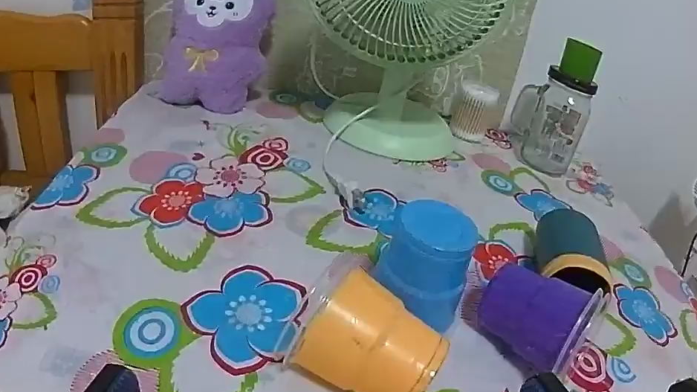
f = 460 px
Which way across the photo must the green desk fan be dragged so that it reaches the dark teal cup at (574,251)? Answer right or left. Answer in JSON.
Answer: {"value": "right"}
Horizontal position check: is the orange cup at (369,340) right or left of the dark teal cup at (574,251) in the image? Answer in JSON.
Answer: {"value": "left"}
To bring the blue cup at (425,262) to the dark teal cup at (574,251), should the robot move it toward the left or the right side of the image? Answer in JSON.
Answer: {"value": "right"}
